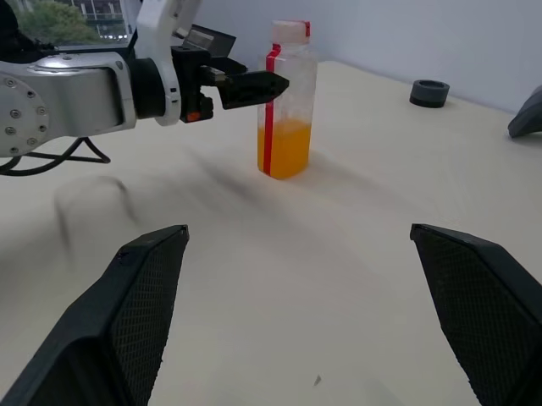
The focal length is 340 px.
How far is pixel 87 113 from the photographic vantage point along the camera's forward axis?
0.249 meters

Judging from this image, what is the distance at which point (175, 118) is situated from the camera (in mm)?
291

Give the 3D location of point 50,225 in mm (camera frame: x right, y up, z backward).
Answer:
(-206, -22, -318)

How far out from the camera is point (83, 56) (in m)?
0.249

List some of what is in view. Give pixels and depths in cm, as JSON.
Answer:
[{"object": "bottle", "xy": [283, 101], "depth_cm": 33.9}]

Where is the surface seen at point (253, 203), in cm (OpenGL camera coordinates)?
(-1.2, -0.1, -35.6)

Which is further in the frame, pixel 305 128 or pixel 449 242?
pixel 305 128

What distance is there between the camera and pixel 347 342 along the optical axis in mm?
217

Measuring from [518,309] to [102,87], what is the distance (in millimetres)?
274

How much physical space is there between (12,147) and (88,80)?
2.75 inches

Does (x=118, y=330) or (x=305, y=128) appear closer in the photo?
(x=118, y=330)

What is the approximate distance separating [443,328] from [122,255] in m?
0.082

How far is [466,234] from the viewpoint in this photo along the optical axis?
86mm

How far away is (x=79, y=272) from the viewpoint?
0.884 feet

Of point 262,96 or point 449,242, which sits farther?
point 262,96

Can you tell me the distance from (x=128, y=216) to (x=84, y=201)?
0.061 meters

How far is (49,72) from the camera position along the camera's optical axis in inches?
9.01

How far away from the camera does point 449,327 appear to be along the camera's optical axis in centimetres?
8.3
